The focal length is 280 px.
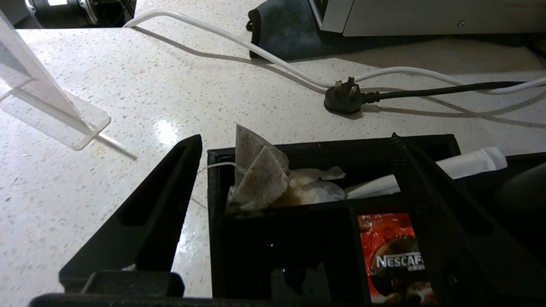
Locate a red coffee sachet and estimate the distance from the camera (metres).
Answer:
[394,259], 0.177 metres

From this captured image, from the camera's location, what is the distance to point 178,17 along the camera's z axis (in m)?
0.312

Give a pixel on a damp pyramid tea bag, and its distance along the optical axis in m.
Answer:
[258,173], 0.140 m

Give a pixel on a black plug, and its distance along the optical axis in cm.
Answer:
(345, 98), 28.1 cm

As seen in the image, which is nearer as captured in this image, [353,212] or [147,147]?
[353,212]

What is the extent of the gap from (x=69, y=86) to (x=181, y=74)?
113 mm

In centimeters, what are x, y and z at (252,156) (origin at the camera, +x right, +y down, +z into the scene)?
(-1.0, 0.0, 14.4)

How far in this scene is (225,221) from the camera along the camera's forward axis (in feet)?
0.477

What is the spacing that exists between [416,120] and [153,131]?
27.9cm

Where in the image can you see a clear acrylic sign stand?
(51,106)

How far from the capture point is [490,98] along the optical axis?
0.328m

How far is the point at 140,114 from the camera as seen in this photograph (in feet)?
0.888

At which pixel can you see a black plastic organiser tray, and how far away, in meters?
(323,147), 0.171 meters

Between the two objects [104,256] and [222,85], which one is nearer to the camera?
[104,256]

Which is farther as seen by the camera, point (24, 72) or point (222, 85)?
point (222, 85)

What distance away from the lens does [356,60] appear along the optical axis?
13.10 inches

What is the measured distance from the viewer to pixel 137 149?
9.94 inches

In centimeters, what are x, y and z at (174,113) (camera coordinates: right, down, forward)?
(-9.9, -4.4, 27.5)

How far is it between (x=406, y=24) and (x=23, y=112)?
1.347 ft

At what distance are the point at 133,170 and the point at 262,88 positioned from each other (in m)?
0.154

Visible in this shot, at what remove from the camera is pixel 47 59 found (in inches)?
11.61

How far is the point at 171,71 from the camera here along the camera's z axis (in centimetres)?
30.0
